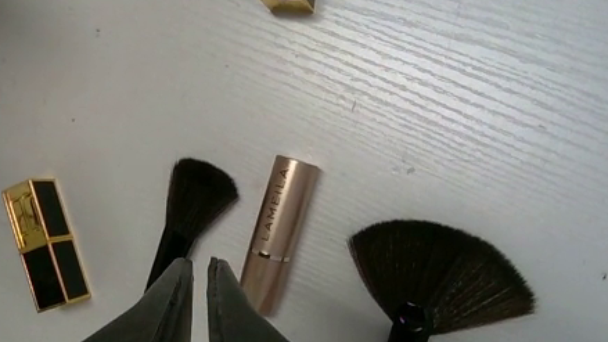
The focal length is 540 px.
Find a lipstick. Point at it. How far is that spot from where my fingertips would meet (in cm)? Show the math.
Where the fingertips would meet: pixel (200, 272), depth ≈ 14.9 cm
Lipstick: pixel (288, 190), depth ≈ 25.6 cm
Ahead = object depth - fingertip depth = 25.6 - 14.9 = 10.7 cm
Right of the fingertips ≈ 3.7 cm
Down from the fingertips ≈ -2.7 cm
Total distance = √(ahead² + right² + down²) = √(10.7² + 3.7² + (-2.7)²) = 11.6 cm
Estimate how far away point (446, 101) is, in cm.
24.6
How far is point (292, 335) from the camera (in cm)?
9.2
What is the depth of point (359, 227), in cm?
26.3
